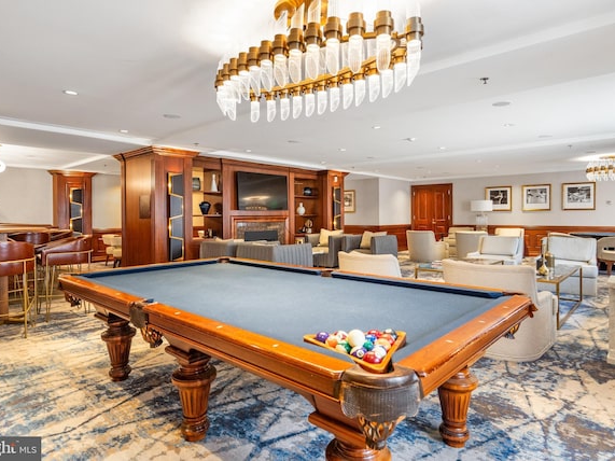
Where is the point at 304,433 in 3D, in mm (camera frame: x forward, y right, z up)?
(2063, -17, -1124)

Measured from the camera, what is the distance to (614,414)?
7.22 ft

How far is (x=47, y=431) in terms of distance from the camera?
6.96ft

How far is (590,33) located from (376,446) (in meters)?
2.85

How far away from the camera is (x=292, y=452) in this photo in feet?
6.20

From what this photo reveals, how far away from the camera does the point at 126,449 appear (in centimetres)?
193

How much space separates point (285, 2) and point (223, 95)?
2.74 ft

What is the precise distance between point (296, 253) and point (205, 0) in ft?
14.6

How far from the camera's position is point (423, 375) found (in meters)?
1.03

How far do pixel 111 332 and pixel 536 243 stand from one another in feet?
37.2

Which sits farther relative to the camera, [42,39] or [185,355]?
[42,39]

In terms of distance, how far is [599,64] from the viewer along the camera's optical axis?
287 centimetres

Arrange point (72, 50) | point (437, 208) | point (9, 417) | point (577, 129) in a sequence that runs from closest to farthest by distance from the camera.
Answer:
1. point (9, 417)
2. point (72, 50)
3. point (577, 129)
4. point (437, 208)

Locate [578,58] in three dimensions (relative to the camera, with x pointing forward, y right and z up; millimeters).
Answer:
(2780, 2041, 1292)

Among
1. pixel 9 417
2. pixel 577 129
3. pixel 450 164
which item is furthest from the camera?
pixel 450 164

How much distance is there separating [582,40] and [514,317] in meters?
2.09

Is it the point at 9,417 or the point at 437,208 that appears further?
the point at 437,208

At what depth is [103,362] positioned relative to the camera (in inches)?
124

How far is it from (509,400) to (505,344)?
2.65 feet

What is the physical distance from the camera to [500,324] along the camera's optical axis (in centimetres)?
149

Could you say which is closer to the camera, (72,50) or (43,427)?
(43,427)

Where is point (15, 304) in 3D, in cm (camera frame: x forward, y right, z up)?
(535, -415, -105)

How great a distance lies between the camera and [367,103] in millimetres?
4044
